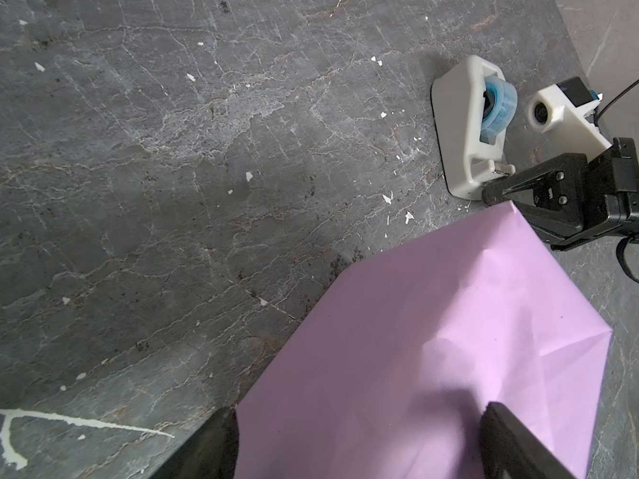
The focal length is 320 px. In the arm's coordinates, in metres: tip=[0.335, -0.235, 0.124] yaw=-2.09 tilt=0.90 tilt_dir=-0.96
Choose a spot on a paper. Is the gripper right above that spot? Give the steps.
Paper: pixel (422, 344)
Going straight down, the gripper lands at: (357, 429)
Gap right in the picture: about 0.013 m
Gap up in the picture: about 0.022 m
Picture right, in the arm's axes = (cos(yaw), sin(yaw)) = (cos(-2.09), sin(-2.09)) = (-0.496, -0.868)
Picture up, in the arm's axes = (-sin(yaw), cos(yaw)) = (0.868, -0.496)
Move = gap right * picture right + gap up * picture up = 0.013 * (-0.496, -0.868) + 0.022 * (0.868, -0.496) = (0.013, -0.022) m
Target = tip + move = (0.335, -0.235) + (0.013, -0.022) = (0.348, -0.257) m
Distance to move = sqrt(0.013^2 + (-0.022)^2) = 0.026 m
Lined up (within 0.02 m)? 0.026 >= 0.02, so no
